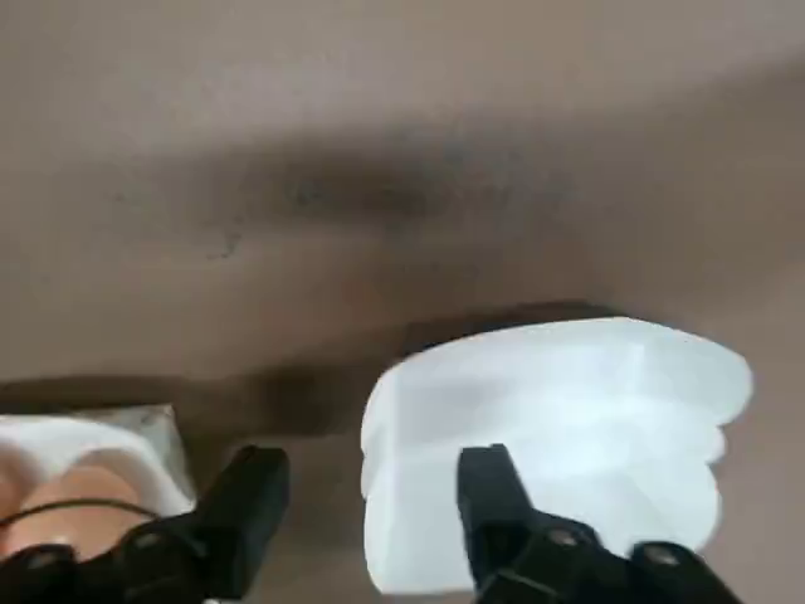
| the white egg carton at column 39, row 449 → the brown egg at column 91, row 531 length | 4cm |
